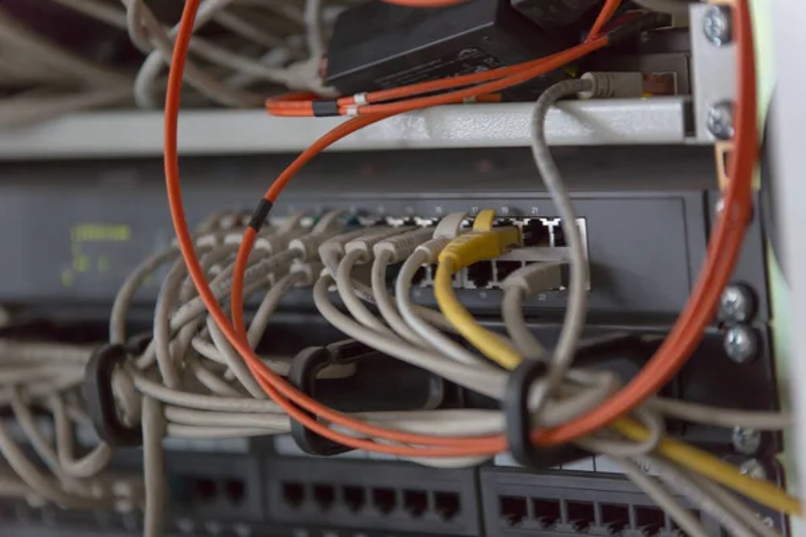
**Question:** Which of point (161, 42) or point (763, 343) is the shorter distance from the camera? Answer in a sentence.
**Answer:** In this photo, of point (161, 42) and point (763, 343), the one closer to the camera is point (763, 343).

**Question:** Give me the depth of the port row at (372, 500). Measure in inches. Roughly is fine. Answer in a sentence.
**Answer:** The camera's distance to the port row at (372, 500) comes out to 30 inches.

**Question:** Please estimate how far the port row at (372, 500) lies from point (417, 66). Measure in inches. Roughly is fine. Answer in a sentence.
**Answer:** Point (417, 66) lies at a distance from the port row at (372, 500) of about 8 inches.

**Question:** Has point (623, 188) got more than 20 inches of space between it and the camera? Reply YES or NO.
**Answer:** YES

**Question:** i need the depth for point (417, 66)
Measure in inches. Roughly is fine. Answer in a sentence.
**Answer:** From the lens, point (417, 66) is about 28 inches away.

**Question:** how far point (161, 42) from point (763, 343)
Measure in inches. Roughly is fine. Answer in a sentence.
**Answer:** The straight-line distance between point (161, 42) and point (763, 343) is 12 inches.

